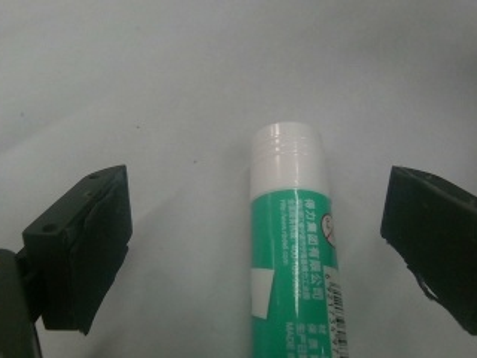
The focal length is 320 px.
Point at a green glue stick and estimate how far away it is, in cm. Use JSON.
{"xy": [291, 261], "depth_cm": 8.7}
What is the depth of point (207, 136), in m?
0.134
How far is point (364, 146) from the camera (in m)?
0.140
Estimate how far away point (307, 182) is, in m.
0.098
